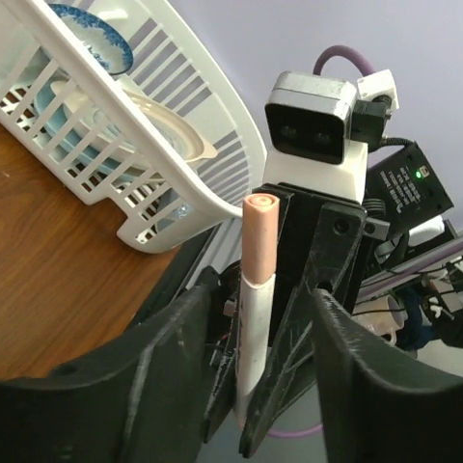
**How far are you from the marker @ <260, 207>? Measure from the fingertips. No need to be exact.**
4 cm, roughly.

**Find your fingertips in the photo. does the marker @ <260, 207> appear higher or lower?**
In the photo, the marker @ <260, 207> appears higher than the fingertips.

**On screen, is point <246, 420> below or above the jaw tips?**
In the picture, point <246, 420> is below the jaw tips.

